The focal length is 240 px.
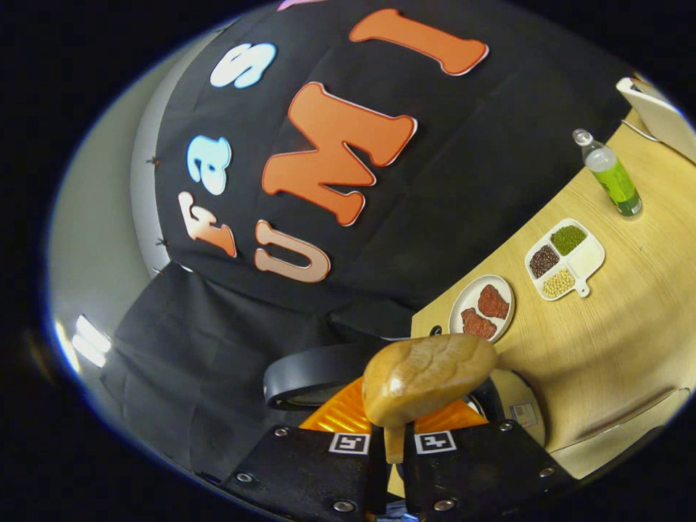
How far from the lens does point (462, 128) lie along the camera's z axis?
14.07 inches

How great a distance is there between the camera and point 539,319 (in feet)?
1.003

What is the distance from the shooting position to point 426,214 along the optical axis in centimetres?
54.0

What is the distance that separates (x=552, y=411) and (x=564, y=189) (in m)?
0.532

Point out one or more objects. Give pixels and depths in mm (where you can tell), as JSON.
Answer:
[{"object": "cooker lid", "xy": [314, 377], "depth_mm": 156}, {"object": "green bottle", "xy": [615, 177]}, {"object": "table", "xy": [634, 326]}]

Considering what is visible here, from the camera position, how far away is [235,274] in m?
0.807

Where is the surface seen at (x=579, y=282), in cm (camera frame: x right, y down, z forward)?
(37.4, 3.8, 23.3)

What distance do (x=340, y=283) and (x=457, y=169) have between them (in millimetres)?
560

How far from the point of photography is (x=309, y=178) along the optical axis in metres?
0.537

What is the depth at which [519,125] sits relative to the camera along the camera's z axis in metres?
0.298

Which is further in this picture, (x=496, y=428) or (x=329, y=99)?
(x=329, y=99)

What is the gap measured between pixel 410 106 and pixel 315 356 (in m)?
0.498

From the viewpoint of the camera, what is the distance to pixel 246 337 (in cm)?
85.7

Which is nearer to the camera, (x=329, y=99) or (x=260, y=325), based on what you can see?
(x=329, y=99)

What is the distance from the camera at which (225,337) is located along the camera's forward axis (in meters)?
0.842

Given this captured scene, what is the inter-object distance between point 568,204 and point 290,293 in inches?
36.28

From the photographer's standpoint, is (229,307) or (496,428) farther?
(229,307)

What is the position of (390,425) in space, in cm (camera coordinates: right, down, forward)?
(1.4, 8.1, 7.5)
